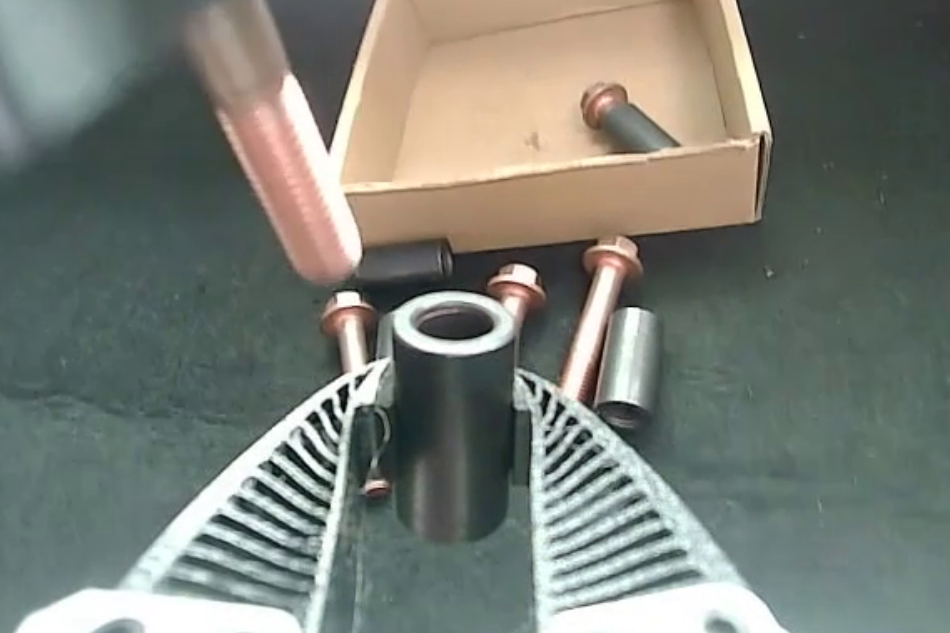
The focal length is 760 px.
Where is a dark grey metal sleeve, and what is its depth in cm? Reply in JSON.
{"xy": [469, 351], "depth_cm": 11.3}
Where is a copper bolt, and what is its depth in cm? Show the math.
Location: (515, 284)
Endpoints: (500, 268), (536, 308)
Span in the image = sqrt((536 - 500)^2 + (308 - 268)^2) = 54 px
Physical span: about 2.0 cm
Depth = focal length * physical span / span in the image = 760 * 2.0 / 54 = 28.1 cm
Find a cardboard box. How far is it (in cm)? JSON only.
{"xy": [463, 142], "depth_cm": 35.5}
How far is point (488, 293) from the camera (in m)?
0.286
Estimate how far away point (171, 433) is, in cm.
29.4
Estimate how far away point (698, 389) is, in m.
0.244
